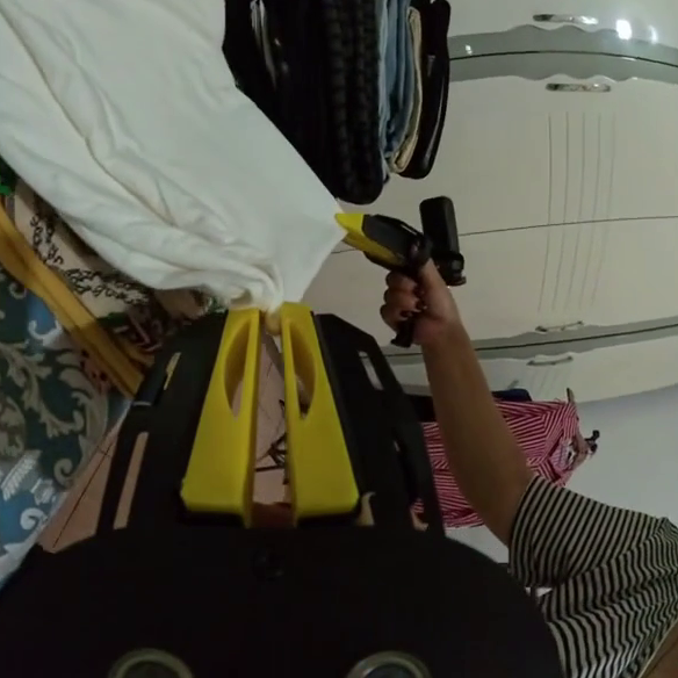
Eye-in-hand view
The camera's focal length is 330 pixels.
- How far does point (x=435, y=290) lie from the point of view of this shot (centimeters)? Number only.
= 32.3
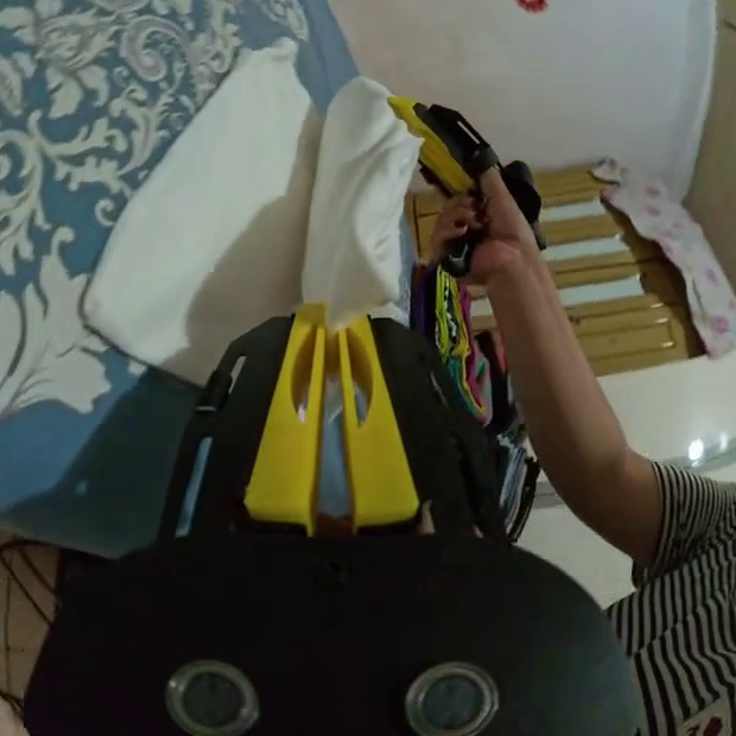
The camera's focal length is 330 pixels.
- How far does point (x=541, y=169) lie from the point of view of this shot (centimeters)? Number only.
= 319.4
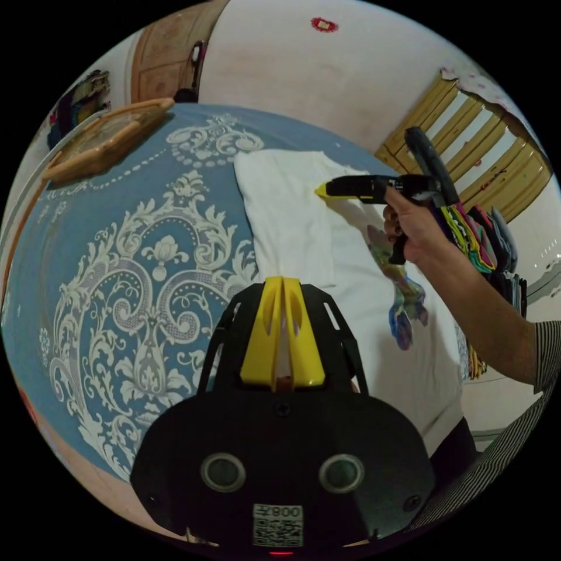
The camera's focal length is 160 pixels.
- How far does point (x=202, y=177) lie from the point of view of this shot (centimeters)? Number only.
= 32.9
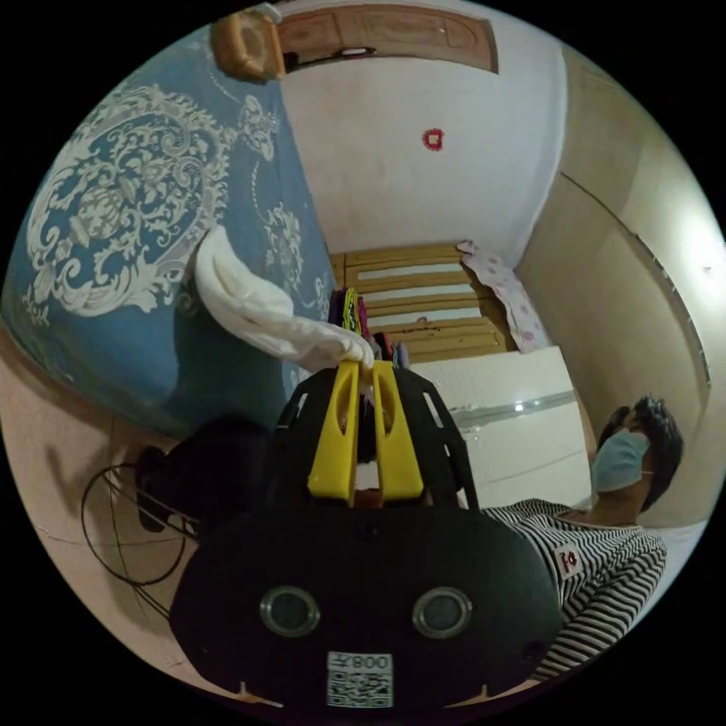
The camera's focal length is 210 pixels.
- How far does point (x=478, y=316) lie from the point of view of this shot (centimeters)? Number only.
= 296.9
